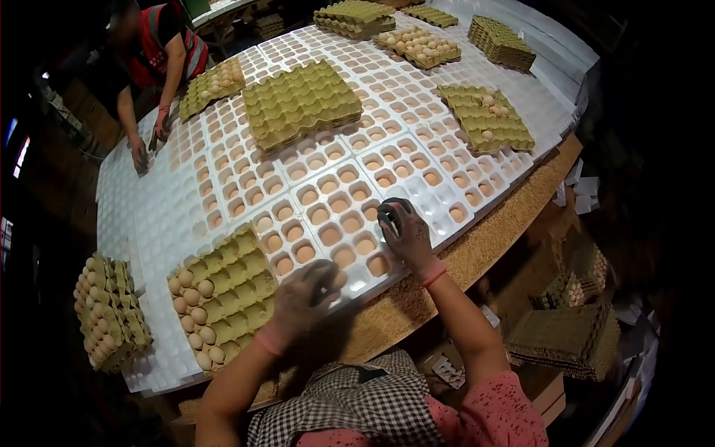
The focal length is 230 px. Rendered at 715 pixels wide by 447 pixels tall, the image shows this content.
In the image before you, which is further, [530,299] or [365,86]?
[530,299]

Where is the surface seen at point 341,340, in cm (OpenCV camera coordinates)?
(-1.5, 29.6, 50.7)

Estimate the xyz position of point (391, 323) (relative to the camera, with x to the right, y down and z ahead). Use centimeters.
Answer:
(10.9, 25.7, 51.7)

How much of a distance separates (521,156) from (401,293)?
58.9 cm

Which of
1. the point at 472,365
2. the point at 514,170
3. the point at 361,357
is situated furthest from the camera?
the point at 514,170

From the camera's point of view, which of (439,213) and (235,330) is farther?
(439,213)

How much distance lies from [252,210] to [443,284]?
0.448m

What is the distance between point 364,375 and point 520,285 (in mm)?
1432

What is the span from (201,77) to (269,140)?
2.112ft

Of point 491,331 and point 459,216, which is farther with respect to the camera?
point 459,216

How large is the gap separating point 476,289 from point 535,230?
2.206ft

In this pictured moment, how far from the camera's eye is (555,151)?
66.9 cm

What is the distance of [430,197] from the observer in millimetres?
535

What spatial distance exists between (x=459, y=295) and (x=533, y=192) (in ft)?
1.895

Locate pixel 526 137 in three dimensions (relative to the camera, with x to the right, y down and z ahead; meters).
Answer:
(0.599, -0.277, 0.553)

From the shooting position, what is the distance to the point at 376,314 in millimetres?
512

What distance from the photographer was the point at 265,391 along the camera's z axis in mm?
461

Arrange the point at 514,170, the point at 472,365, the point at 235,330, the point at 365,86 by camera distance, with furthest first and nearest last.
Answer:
the point at 365,86
the point at 514,170
the point at 235,330
the point at 472,365

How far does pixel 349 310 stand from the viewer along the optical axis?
50.6cm

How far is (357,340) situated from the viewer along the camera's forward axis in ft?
1.632

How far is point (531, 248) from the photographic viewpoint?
1.230 meters

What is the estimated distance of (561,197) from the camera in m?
1.217

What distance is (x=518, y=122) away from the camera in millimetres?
581
